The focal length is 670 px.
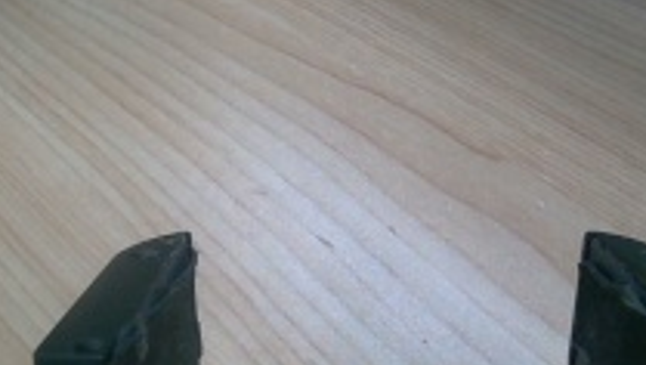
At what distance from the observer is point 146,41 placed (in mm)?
225

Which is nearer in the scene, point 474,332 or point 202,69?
point 474,332

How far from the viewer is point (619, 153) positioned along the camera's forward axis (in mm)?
174

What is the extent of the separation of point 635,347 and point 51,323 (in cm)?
14.4

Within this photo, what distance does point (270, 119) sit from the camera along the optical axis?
19.9cm

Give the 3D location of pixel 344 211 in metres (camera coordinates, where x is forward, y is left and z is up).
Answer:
(0.177, -0.006, -0.008)

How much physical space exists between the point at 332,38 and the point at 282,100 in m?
0.027

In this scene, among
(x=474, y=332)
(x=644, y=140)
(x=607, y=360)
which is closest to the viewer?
(x=607, y=360)

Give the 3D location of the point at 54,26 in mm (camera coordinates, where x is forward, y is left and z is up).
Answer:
(237, 92, 53)

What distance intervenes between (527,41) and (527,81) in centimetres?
1.5

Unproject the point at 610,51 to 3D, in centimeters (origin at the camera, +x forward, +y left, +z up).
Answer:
(19.3, -8.2, 3.7)

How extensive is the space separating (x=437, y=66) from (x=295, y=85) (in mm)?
42

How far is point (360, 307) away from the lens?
6.35 inches

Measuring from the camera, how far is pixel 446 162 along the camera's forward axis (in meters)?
0.181

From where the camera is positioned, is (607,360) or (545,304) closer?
(607,360)

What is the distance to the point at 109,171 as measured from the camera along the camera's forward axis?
0.197 metres

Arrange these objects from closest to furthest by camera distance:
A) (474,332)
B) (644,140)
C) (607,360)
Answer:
(607,360)
(474,332)
(644,140)

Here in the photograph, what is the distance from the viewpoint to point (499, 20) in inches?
8.13

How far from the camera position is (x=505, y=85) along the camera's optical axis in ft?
0.631

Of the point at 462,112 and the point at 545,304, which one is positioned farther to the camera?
the point at 462,112

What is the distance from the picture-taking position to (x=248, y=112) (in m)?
0.201

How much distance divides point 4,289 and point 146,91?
7.3 centimetres

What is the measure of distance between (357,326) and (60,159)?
10.5 centimetres
